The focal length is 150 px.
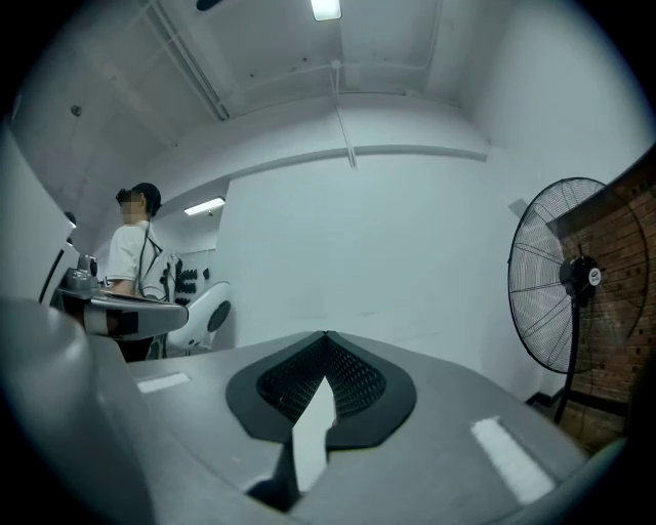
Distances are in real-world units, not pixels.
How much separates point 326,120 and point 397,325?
168.5 cm

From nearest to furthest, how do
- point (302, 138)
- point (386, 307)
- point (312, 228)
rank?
point (386, 307)
point (312, 228)
point (302, 138)

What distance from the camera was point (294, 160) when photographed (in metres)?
1.07

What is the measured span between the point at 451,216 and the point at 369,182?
581 millimetres

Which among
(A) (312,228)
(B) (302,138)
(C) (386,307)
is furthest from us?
(B) (302,138)

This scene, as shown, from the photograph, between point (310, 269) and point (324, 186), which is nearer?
point (310, 269)

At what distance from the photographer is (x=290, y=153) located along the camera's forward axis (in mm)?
1052

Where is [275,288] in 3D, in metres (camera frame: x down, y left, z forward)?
(0.167, 0.299, 0.841)

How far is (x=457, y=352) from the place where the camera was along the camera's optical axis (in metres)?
0.61

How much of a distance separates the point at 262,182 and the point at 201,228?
3091mm

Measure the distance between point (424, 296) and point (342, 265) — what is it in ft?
1.54

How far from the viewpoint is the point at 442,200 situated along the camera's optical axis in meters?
0.85

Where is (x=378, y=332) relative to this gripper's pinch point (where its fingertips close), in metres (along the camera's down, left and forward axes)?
(0.314, -0.259, 0.602)

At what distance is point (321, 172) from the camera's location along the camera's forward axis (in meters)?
1.02

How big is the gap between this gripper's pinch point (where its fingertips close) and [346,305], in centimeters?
69.3

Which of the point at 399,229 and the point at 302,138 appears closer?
the point at 399,229

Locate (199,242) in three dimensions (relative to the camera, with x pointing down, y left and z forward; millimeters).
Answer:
(-374, 2898, 2892)

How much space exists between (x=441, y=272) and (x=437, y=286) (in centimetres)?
8.6

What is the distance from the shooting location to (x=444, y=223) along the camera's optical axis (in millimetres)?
811

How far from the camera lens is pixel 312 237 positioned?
35.23 inches

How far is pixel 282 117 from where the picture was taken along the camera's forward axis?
1.25m

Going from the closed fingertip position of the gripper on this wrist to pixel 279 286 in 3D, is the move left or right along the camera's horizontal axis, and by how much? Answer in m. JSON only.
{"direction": "left", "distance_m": 0.267}

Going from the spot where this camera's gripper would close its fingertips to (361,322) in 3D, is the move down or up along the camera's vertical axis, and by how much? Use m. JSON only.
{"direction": "down", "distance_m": 0.265}

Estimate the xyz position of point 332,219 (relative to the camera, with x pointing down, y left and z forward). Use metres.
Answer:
(-0.234, -0.027, 0.908)

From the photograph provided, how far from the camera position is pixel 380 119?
1056 millimetres

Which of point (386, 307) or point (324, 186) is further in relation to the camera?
point (324, 186)

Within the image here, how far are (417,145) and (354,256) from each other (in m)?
1.03
